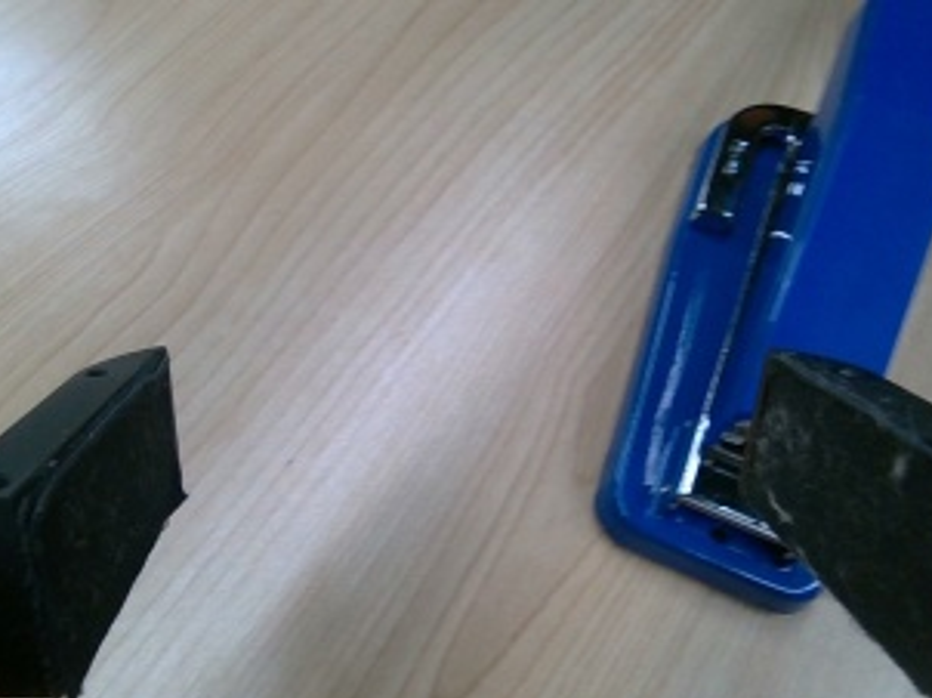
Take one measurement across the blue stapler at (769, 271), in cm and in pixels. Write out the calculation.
Real span: about 5.5 cm
Edges: (674, 240), (903, 315)
Span in pixels = sqrt((903 - 674)^2 + (315 - 240)^2) = 241 px
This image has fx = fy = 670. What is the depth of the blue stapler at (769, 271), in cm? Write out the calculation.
Distance = focal length * real span / span in pixels = 670 * 5.5 / 241 = 15.3 cm
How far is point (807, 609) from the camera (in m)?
0.144
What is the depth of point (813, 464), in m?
0.082
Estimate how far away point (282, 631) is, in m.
0.145
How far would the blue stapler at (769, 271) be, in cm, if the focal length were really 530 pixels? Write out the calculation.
Distance = focal length * real span / span in pixels = 530 * 5.5 / 241 = 12.1 cm
